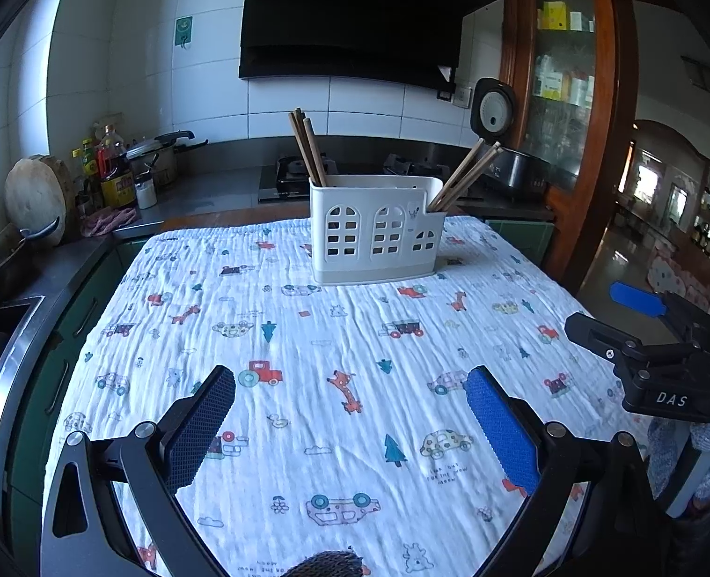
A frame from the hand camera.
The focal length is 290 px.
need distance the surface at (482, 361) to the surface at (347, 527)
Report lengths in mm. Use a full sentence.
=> Measured in 3D, the distance from the surface at (482, 361) to the surface at (347, 527) is 231 mm.
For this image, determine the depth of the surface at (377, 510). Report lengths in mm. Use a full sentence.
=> From the viewpoint of this photo, the surface at (377, 510) is 174 mm away.
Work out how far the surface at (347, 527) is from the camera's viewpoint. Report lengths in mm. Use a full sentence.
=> Along the camera's viewing axis, the surface at (347, 527) is 162 mm out.
